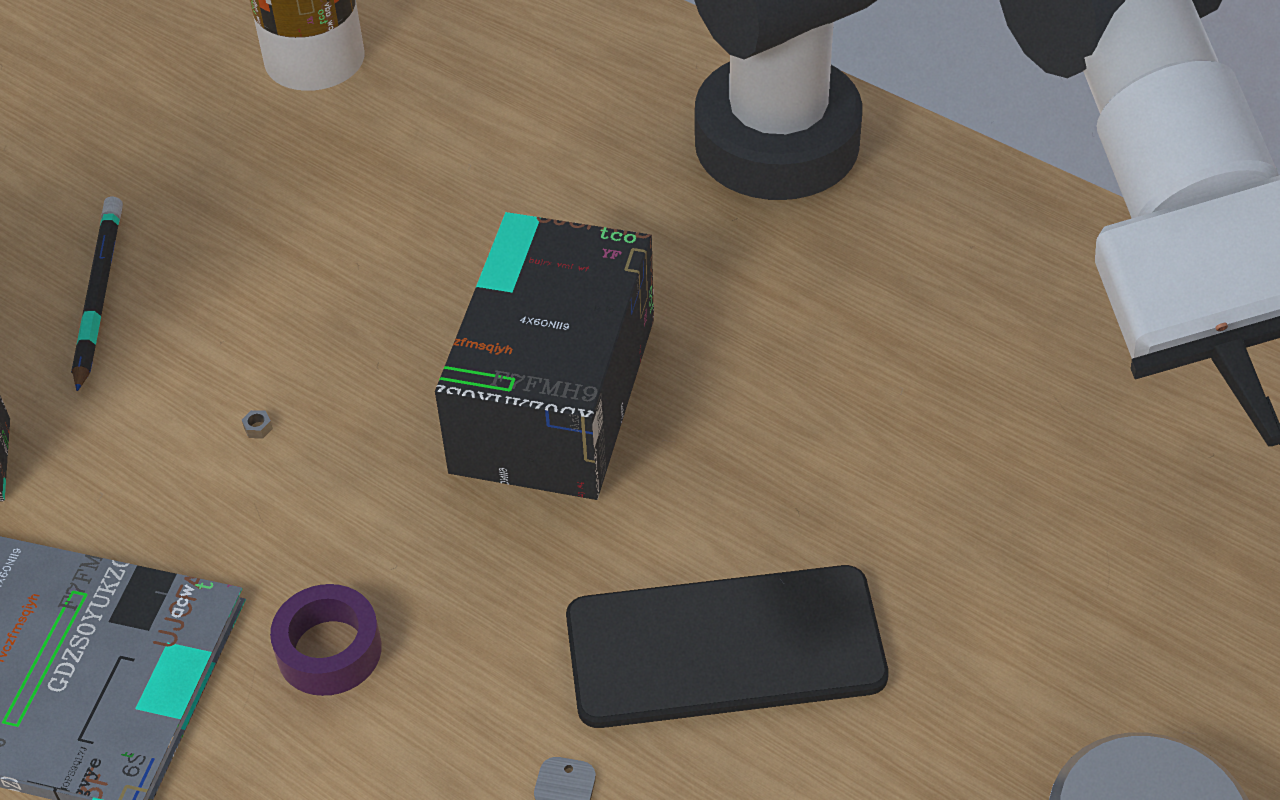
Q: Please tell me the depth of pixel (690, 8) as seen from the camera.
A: Roughly 1.201m.
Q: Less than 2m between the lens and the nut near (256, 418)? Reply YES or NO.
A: YES.
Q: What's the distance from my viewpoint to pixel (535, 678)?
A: Roughly 0.901m.
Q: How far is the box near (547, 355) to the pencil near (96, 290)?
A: They're about 0.271m apart.
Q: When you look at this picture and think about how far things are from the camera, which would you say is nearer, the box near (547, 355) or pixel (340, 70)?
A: The box near (547, 355), it seems.
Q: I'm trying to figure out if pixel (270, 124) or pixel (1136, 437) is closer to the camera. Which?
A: I'd say pixel (1136, 437).
